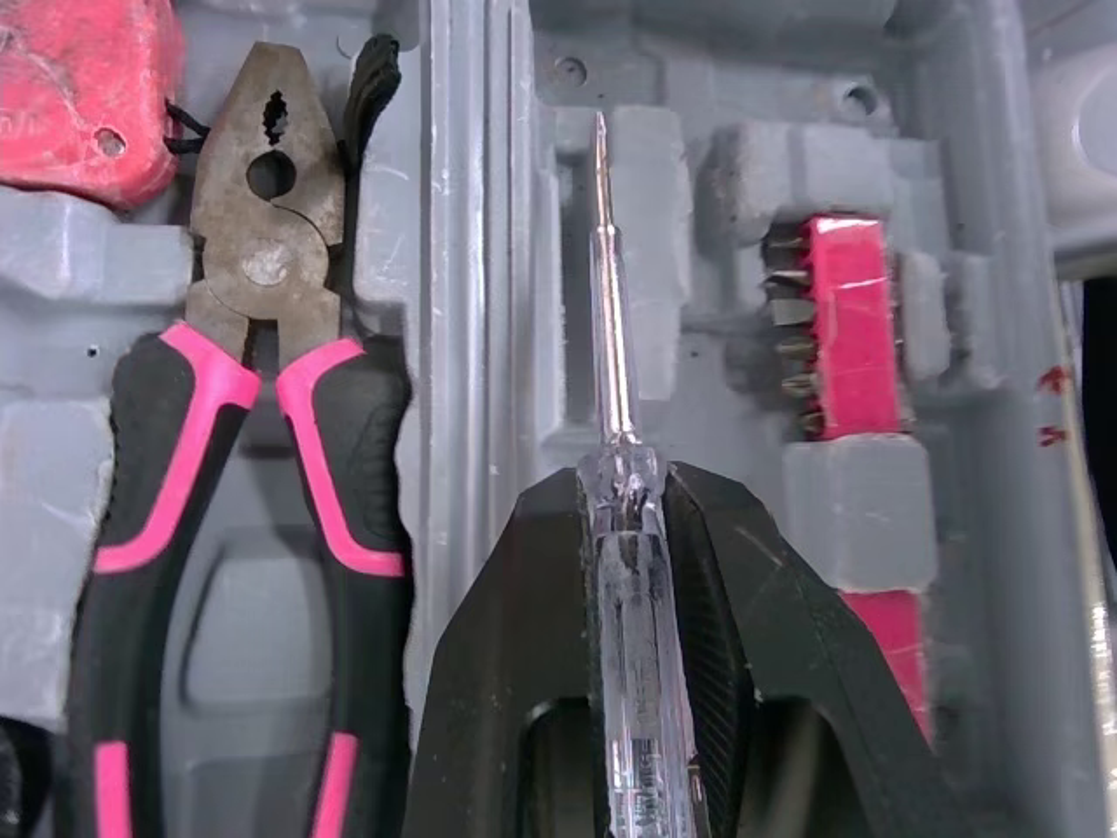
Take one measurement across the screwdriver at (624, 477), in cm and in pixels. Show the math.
Physical span ≈ 1.2 cm
Edge pixels: (580, 482), (663, 473)
Span in the image = sqrt((663 - 580)^2 + (482 - 473)^2) = 83 px
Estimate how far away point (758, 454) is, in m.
0.138
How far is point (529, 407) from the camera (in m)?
0.126
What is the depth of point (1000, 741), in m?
0.141
